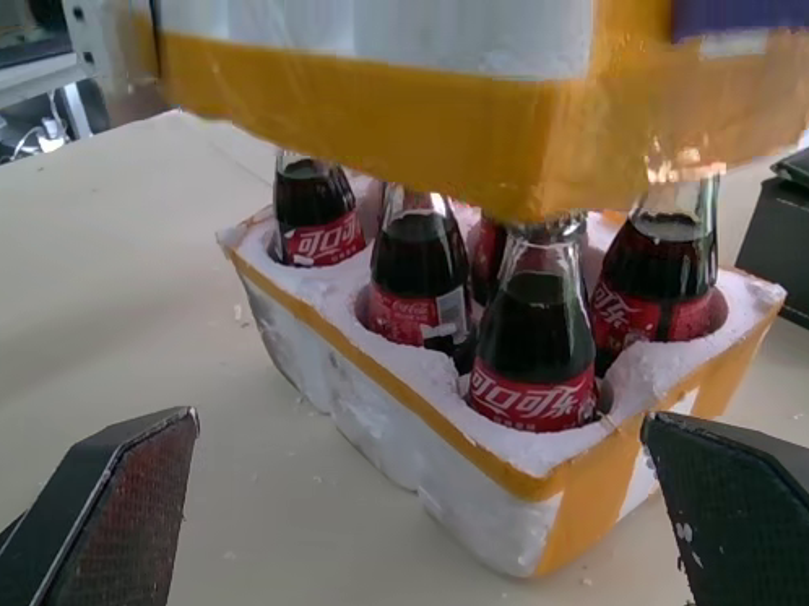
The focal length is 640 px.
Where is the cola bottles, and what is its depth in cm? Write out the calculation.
Pixel: (530, 351)
Edges: (479, 329), (589, 320)
Apparent size = sqrt((589 - 479)**2 + (329 - 320)**2) = 110 px
Physical size ~ 4.0 cm
Depth = focal length * physical size / apparent size = 640 * 4.0 / 110 = 23.3 cm
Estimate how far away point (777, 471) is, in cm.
7.2
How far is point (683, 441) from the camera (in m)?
0.090
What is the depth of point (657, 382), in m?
0.251
